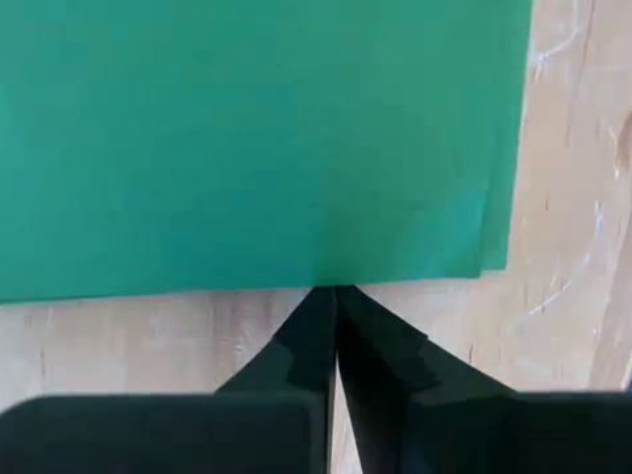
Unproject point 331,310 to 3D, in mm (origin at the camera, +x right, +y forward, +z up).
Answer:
(3, 88, -15)

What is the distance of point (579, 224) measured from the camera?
11.5cm

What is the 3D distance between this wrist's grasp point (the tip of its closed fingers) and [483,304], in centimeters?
4.0

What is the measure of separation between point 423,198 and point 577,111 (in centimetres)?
4.4

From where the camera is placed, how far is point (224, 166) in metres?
0.097

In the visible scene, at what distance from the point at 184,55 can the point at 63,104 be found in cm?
2.8

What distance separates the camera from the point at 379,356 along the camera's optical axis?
6.9cm

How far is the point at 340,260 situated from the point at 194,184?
0.129 ft

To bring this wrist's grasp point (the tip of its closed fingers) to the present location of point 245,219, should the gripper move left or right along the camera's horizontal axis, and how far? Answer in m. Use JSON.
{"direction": "left", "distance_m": 0.022}

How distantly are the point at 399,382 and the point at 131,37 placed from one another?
0.085m

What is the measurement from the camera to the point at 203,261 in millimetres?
101

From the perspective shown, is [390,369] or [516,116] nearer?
[390,369]

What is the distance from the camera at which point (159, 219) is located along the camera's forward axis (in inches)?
3.83

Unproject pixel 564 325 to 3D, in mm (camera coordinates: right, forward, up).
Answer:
(69, 122, -25)

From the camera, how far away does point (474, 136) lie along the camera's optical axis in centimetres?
10.5

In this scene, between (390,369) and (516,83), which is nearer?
(390,369)

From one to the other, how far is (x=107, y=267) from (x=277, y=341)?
0.165 feet

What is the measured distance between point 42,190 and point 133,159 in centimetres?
2.1

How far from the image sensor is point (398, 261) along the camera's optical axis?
109 millimetres

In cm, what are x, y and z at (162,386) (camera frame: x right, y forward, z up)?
(-3.9, 10.5, -3.8)

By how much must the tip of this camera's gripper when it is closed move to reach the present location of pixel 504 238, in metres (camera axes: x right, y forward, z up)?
(0.043, 0.003, 0.018)

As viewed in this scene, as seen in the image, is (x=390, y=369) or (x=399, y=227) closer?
(x=390, y=369)

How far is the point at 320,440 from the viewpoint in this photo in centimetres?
3.5

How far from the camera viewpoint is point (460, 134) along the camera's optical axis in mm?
104
